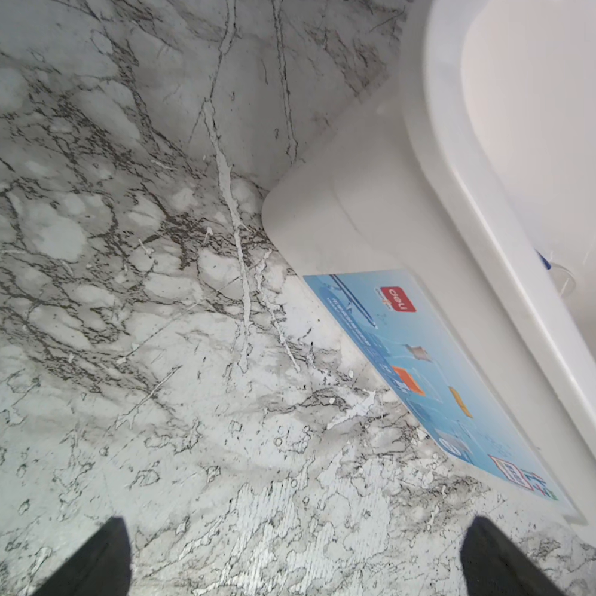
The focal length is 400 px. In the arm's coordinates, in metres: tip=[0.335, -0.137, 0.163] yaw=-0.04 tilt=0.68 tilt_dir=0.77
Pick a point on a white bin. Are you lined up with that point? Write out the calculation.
White bin: pixel (567, 133)
Where the gripper would land, going straight down: (157, 409)
Offset right in the image ≈ 0.268 m
Offset up in the image ≈ 0.174 m
Image right, in the arm's axes = (cos(yaw), sin(yaw)) = (cos(-0.04), sin(-0.04)) = (0.999, -0.040)
Image up, in the arm's axes = (-sin(yaw), cos(yaw)) = (0.040, 0.999)
Move = offset right × image right + offset up × image up = 0.268 × (0.999, -0.040) + 0.174 × (0.040, 0.999) = (0.275, 0.163) m
Goal = tip + move = (0.335, -0.137) + (0.275, 0.163) = (0.610, 0.026) m
Length of the move = √(0.275² + 0.163²) = 0.320 m
Lined up (within 0.02 m)? 0.320 ≥ 0.02, so no
